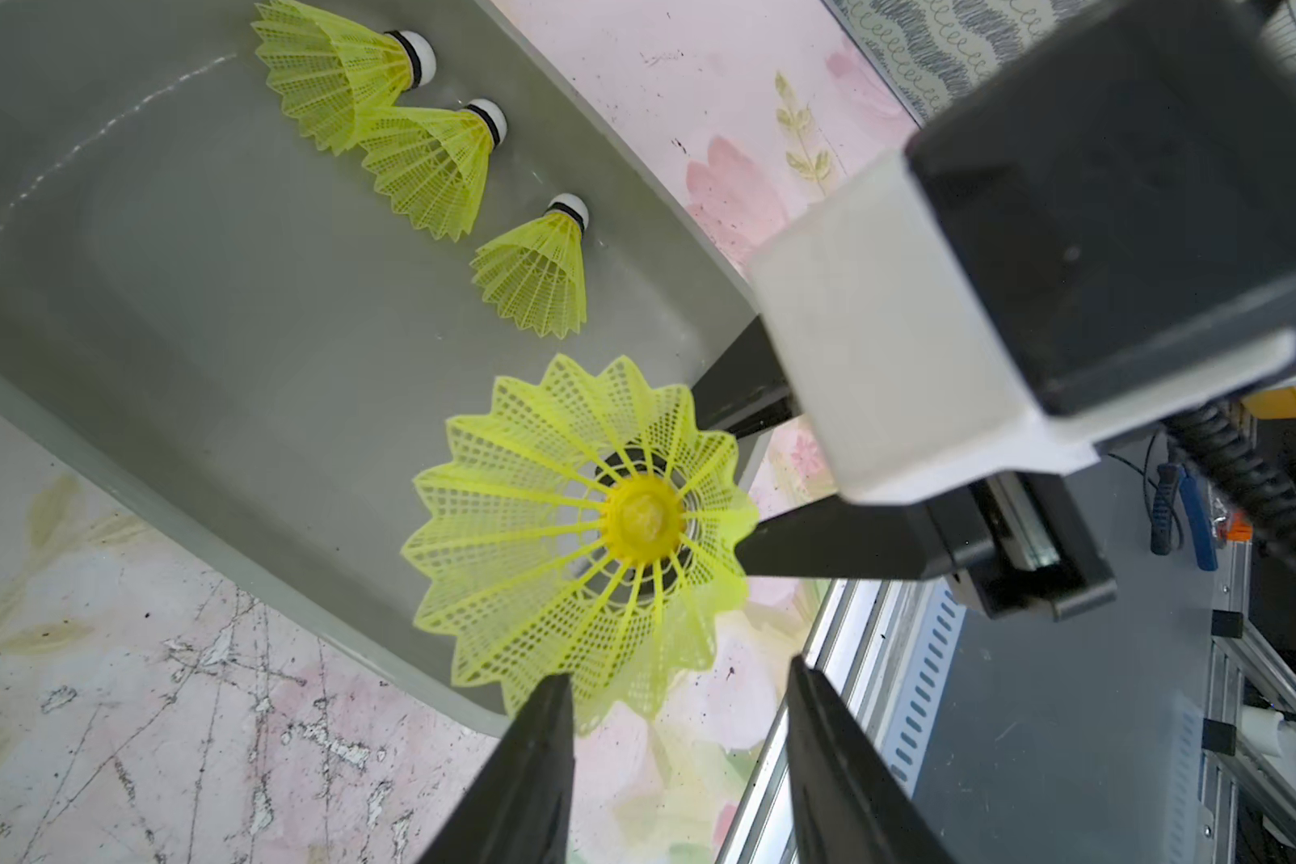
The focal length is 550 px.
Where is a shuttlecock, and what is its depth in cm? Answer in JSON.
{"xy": [341, 71], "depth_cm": 26.4}
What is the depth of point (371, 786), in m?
0.254
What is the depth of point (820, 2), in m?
0.513
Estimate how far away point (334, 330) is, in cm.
27.7
